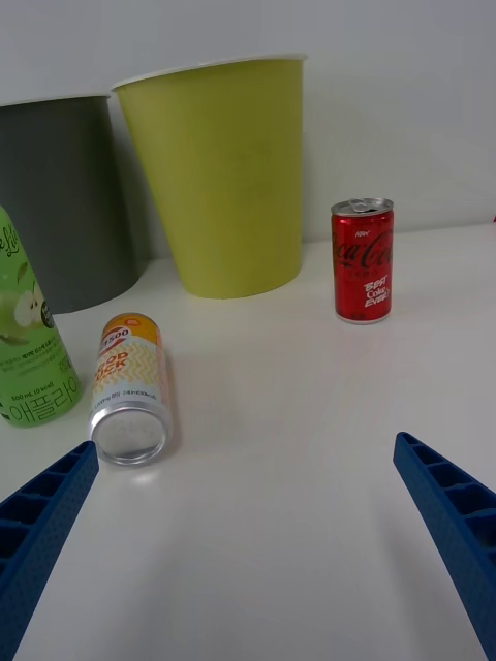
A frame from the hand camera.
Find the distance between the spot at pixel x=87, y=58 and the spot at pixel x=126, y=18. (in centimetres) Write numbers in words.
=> seven centimetres
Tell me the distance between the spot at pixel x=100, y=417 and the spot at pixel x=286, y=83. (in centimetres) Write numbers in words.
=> thirty-four centimetres
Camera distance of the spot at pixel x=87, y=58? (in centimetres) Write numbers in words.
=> fifty-one centimetres
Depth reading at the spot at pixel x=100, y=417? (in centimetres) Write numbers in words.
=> twenty-four centimetres
